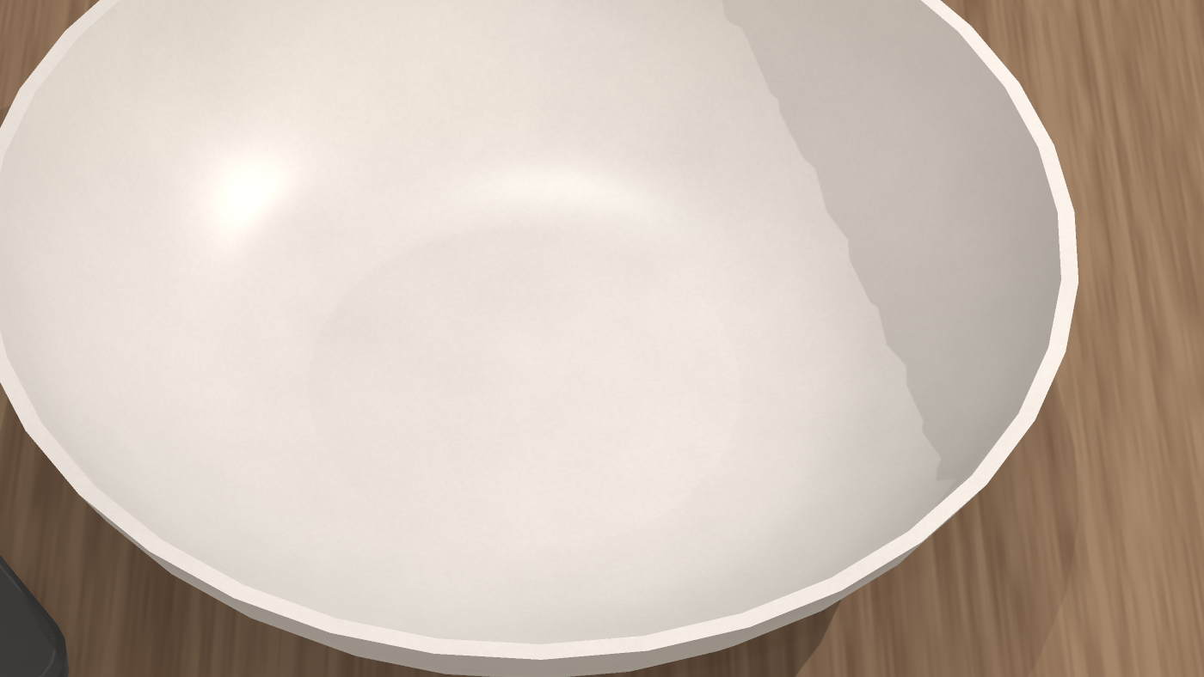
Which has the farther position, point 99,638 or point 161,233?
point 161,233

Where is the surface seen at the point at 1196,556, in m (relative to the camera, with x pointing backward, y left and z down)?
(-0.614, -0.107, 0.039)

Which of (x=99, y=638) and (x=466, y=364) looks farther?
(x=466, y=364)

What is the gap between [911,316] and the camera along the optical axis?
2.061 ft

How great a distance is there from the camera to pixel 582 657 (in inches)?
21.12

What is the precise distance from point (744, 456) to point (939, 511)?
0.070 metres

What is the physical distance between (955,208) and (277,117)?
13.1 cm

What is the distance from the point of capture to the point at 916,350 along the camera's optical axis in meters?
0.622

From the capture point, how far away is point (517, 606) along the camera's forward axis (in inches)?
23.42

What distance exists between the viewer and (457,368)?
63.4cm

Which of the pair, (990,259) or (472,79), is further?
(472,79)

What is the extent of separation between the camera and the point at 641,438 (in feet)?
2.046

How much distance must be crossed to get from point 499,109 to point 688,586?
120mm

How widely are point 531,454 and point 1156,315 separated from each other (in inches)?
4.95

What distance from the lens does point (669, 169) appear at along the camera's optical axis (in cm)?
66.4

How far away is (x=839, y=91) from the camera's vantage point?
654 millimetres

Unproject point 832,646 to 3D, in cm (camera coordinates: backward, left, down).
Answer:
(-59.8, -4.0, 5.4)
